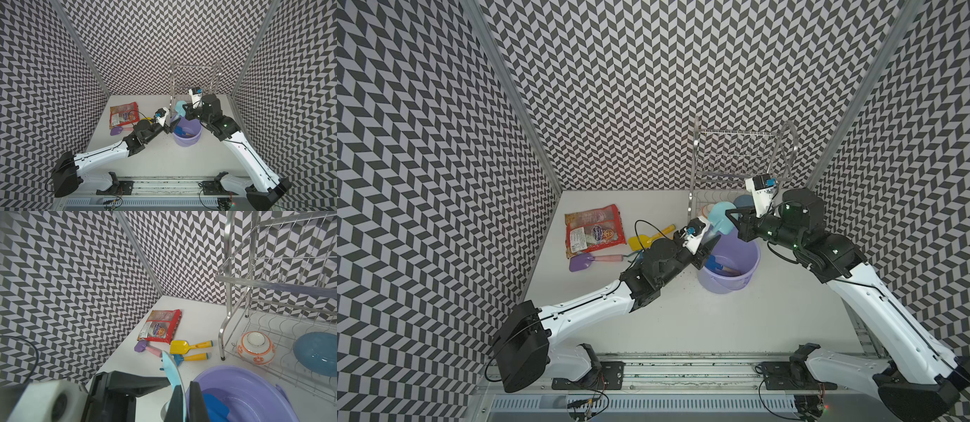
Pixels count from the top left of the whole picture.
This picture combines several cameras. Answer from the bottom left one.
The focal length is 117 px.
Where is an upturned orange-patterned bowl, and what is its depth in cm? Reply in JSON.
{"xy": [255, 348], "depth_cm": 34.8}
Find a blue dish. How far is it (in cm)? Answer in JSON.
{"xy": [317, 353], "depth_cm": 29.6}
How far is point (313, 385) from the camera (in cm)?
33.0
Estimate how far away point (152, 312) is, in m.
0.740
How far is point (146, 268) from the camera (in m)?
0.790
